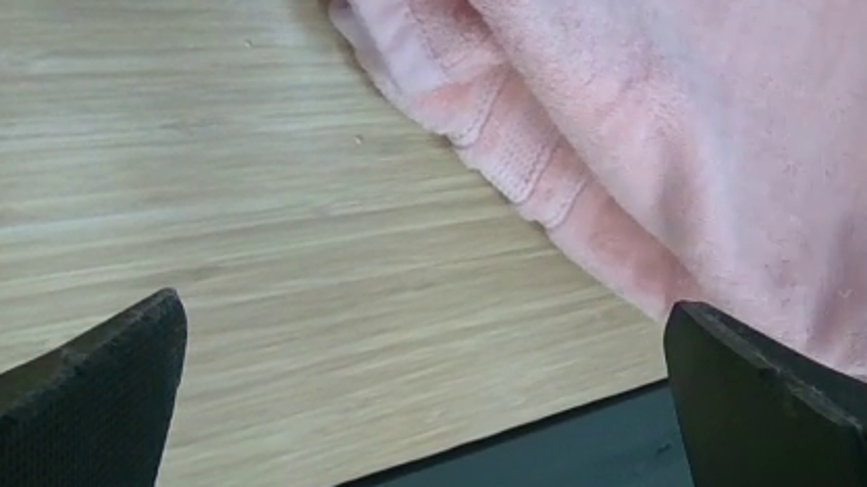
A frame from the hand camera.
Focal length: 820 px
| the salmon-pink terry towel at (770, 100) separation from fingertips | 22.5 cm. |
